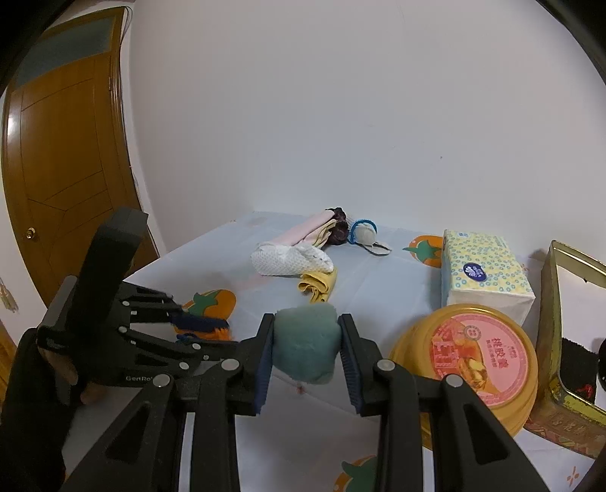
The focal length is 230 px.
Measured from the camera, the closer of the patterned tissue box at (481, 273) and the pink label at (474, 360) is the pink label.
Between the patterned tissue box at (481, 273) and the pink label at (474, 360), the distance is 96 mm.
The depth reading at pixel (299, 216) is 501 mm.
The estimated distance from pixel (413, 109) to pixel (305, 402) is 383 mm.
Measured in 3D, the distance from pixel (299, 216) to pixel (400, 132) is 278 mm.
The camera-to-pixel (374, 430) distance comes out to 122 mm.
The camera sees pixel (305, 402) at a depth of 152 mm.
